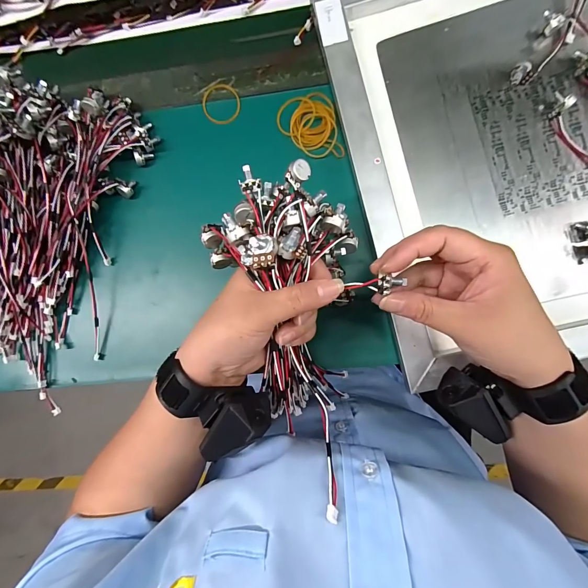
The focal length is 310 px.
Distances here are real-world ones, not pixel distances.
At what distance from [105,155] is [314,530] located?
0.38m

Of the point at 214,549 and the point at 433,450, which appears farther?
the point at 433,450

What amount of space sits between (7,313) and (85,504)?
0.685ft

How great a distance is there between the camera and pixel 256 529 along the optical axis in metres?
0.17

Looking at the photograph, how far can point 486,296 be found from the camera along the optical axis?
205 millimetres

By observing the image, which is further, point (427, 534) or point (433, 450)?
point (433, 450)

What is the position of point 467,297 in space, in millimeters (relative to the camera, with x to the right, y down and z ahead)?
(117, 3, 213)

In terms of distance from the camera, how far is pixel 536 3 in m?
0.32

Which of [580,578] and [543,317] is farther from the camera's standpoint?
[543,317]

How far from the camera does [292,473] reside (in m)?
0.20

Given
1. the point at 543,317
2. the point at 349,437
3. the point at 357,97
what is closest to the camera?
the point at 543,317

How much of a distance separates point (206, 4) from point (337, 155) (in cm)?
23.3

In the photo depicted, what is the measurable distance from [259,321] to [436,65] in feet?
1.09

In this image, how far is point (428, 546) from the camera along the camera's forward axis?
0.17 m

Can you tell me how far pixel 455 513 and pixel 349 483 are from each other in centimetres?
6.0

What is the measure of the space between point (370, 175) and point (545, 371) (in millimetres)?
217

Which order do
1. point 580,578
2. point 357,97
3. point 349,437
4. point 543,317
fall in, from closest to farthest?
point 580,578
point 543,317
point 349,437
point 357,97

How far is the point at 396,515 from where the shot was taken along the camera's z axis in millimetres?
182

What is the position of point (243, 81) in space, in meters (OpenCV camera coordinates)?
(-0.056, -0.236, 0.350)

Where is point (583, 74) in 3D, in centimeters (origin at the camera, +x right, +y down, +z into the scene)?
(28.2, -21.4, 30.6)

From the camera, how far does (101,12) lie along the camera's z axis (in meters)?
0.36

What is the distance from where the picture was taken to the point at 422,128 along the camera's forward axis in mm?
326

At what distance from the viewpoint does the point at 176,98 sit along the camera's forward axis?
35.6 centimetres
